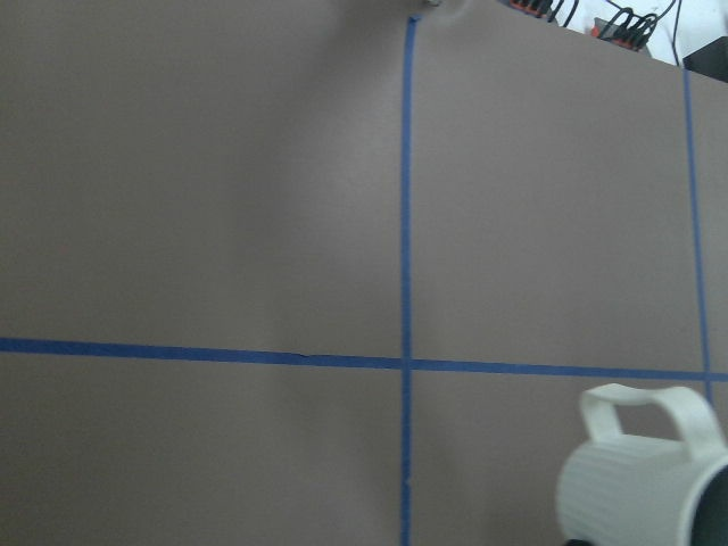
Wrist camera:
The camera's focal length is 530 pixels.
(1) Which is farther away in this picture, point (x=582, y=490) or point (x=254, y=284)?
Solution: point (x=254, y=284)
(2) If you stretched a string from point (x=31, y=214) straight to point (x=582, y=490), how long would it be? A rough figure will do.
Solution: 43 cm
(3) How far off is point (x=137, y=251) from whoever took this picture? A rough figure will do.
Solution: 42 cm
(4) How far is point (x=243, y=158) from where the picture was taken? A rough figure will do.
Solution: 46 cm
